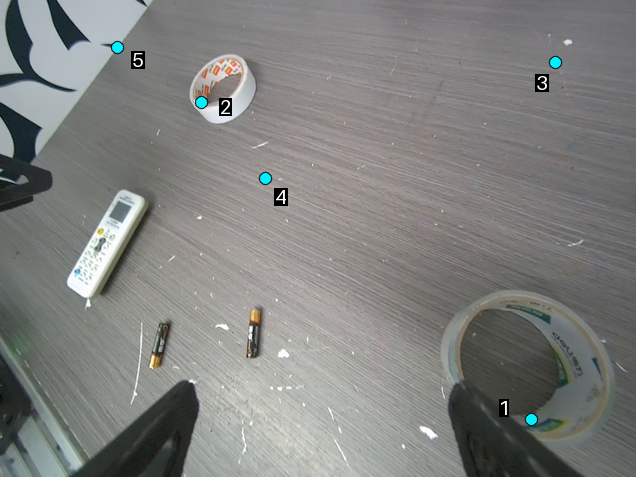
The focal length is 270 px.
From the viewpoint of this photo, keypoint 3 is twenty-eight centimetres away.
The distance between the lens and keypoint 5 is fifty-four centimetres.
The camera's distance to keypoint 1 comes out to eighteen centimetres.
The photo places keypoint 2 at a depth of thirty-eight centimetres.
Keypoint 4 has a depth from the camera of thirty-three centimetres.
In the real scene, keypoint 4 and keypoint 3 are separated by thirty-four centimetres, point to point.
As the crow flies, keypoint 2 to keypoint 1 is forty-seven centimetres.
